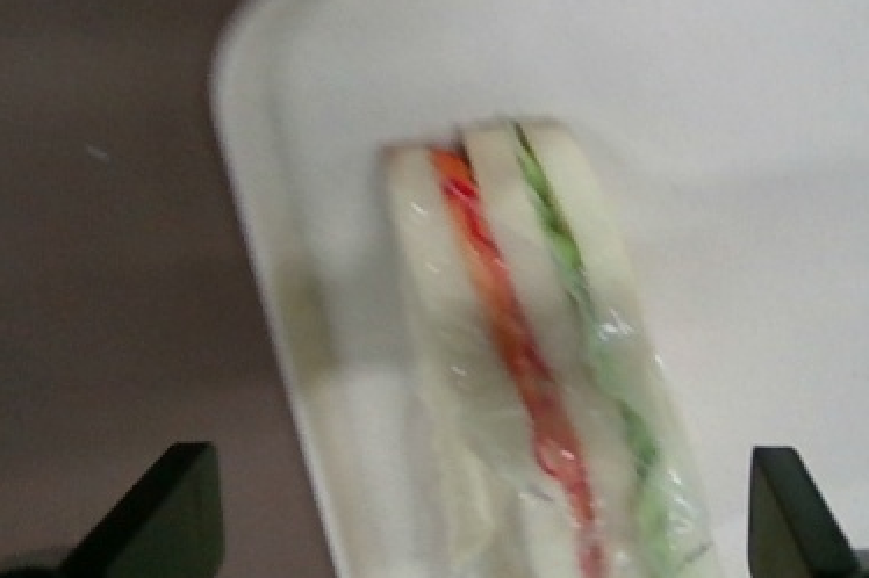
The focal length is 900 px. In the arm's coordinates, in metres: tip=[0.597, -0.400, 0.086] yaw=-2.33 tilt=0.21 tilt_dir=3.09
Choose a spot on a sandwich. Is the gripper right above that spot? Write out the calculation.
Sandwich: at (542, 405)
Where the gripper would land: (477, 337)
Offset right in the image ~ 0.014 m
Offset up in the image ~ -0.012 m
Image right, in the arm's axes = (cos(yaw), sin(yaw)) = (cos(-2.33), sin(-2.33)) = (-0.688, -0.725)
Image up, in the arm's axes = (-sin(yaw), cos(yaw)) = (0.725, -0.688)
Move = offset right * image right + offset up * image up = 0.014 * (-0.688, -0.725) + (-0.012) * (0.725, -0.688) = (-0.018, -0.002) m
Target = tip + move = (0.597, -0.400) + (-0.018, -0.002) = (0.579, -0.402) m
Length of the move = sqrt((-0.018)**2 + (-0.002)**2) = 0.018 m
Lined up (within 0.02 m)? 0.018 < 0.02, so yes
